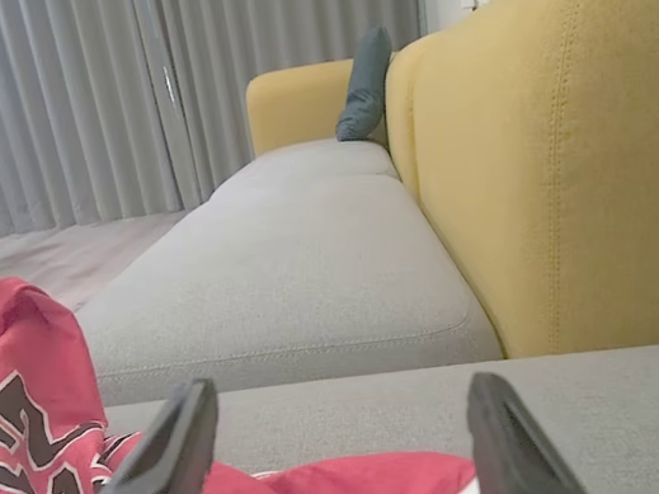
- nearer of the point at (504,291) and the point at (316,151): the point at (504,291)
- camera depth of the point at (641,73): 20.7 inches
- farther of the point at (399,247) and the point at (296,85): the point at (296,85)
- range the point at (316,151) to the point at (235,201): 39.7 inches
- the point at (504,291) ↔ the point at (641,73) distance: 9.8 inches
